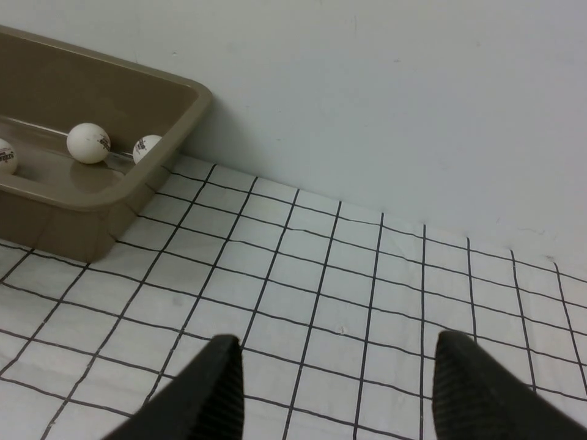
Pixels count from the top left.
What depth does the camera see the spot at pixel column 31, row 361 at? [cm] 38.8 cm.
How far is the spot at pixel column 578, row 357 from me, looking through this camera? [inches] 19.0 in.
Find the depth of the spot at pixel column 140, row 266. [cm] 47.7 cm.
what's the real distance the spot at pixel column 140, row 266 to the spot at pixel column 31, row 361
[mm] 117 mm.
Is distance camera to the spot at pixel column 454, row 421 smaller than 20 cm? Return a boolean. True
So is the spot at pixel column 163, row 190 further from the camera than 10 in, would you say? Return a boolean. True
